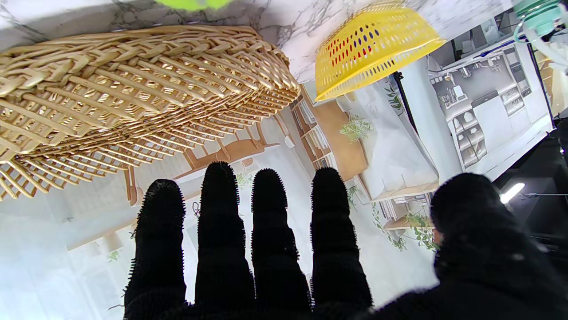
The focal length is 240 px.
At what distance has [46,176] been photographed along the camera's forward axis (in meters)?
0.26

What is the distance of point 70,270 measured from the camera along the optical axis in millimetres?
503

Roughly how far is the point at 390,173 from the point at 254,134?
0.68 meters

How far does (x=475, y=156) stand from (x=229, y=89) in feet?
8.60

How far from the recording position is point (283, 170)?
845 mm

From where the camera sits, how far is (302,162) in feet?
3.07

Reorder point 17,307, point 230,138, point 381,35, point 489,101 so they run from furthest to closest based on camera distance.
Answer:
point 489,101 > point 230,138 > point 17,307 > point 381,35

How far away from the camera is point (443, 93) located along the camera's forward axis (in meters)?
2.10

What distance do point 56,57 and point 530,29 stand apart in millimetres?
982

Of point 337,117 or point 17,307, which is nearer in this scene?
point 17,307

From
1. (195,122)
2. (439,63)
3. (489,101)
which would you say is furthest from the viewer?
(489,101)

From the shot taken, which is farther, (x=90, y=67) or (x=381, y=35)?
(x=381, y=35)

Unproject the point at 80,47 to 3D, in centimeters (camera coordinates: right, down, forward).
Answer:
(-12.5, -7.3, 15.3)

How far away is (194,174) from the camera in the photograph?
67.4cm

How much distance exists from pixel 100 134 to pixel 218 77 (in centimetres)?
21.4

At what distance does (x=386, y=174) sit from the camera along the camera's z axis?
1107 mm

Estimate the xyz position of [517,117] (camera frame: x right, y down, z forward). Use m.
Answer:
(2.450, -0.466, 2.443)

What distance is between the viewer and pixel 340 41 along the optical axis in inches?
12.54

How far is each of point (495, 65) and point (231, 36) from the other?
3.22 meters

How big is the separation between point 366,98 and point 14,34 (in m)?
1.15

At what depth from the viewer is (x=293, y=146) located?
94.8cm

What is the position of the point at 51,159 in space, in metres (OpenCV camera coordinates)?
(-0.248, -0.004, 0.262)

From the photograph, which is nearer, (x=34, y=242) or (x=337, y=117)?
(x=34, y=242)
